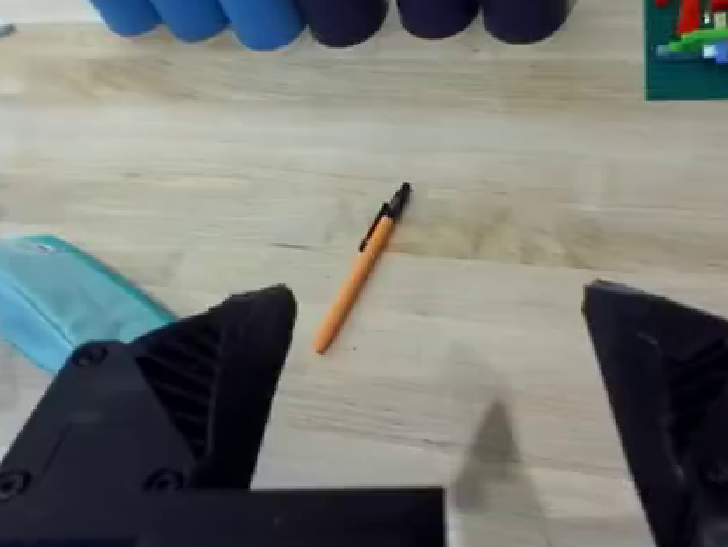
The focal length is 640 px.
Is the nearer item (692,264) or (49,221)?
(692,264)

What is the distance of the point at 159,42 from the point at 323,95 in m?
0.196

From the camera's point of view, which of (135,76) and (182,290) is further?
(135,76)

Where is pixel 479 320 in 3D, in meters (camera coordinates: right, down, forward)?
(0.082, 0.033, 0.447)

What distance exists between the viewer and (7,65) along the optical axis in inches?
27.29

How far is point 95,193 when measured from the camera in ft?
1.948

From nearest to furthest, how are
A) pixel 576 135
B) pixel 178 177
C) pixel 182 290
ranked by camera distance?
pixel 576 135
pixel 182 290
pixel 178 177

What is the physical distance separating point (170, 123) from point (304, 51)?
0.139 metres

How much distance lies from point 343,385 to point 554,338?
0.152 meters

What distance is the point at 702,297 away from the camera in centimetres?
40.6

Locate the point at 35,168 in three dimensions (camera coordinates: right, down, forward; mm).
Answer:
(-301, -98, 626)

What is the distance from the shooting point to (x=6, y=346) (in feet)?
1.830

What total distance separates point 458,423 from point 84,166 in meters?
0.415

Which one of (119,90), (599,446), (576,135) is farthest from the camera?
(119,90)

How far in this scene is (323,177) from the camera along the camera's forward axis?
0.530m

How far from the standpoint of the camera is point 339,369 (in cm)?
46.5

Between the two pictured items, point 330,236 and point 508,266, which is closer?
point 508,266

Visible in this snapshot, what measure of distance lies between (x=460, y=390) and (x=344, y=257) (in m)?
0.137

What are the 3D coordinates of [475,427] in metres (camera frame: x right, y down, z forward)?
(0.075, 0.102, 0.421)

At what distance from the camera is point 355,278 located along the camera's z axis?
0.479 metres

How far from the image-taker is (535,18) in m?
0.500

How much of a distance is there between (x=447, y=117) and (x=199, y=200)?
220mm

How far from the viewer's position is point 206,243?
1.768 feet
